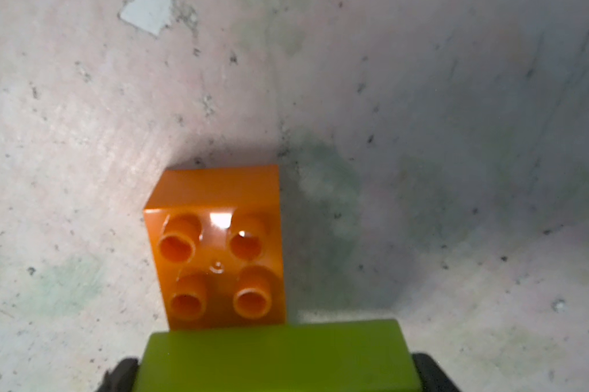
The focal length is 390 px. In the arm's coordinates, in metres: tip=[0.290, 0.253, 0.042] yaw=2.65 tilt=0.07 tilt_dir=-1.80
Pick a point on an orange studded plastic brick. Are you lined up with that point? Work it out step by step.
Orange studded plastic brick: pixel (216, 255)
Spot straight below the gripper: (267, 370)
Gap right in the image ≈ -0.012 m
Gap up in the image ≈ 0.030 m
Image right, in the arm's axes = (cos(yaw), sin(yaw)) = (cos(2.65), sin(2.65)) = (-0.882, 0.472)
Image up, in the arm's axes = (-sin(yaw), cos(yaw)) = (-0.472, -0.882)
Move = gap right · image right + gap up · image up = -0.012 · (-0.882, 0.472) + 0.030 · (-0.472, -0.882) = (-0.004, -0.032) m
Goal = tip + move = (0.290, 0.253) + (-0.004, -0.032) = (0.286, 0.221) m
Length of the move = √((-0.004)² + (-0.032)²) = 0.032 m
Lined up (within 0.02 m)? 0.032 ≥ 0.02, so no
